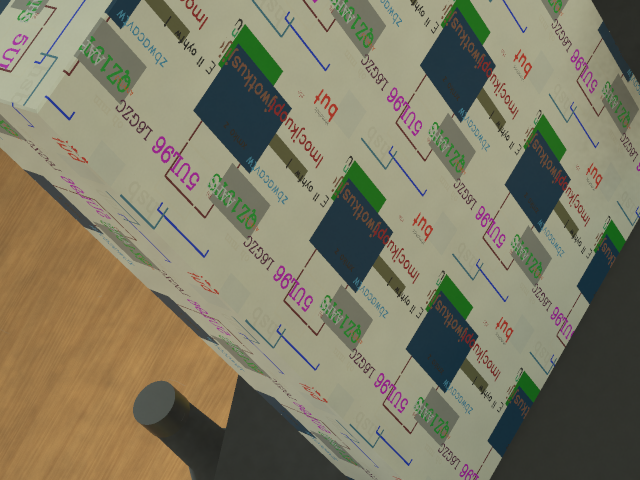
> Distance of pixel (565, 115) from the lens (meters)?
0.701 meters.
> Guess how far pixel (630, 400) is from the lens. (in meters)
0.712 meters.
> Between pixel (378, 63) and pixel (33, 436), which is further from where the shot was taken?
Pixel (33, 436).
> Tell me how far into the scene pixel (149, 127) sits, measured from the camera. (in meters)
0.539 meters.
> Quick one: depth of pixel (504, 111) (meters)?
0.670 meters.
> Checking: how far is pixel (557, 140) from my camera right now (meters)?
0.701 meters.
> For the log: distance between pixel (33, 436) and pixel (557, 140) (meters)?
1.893 meters.
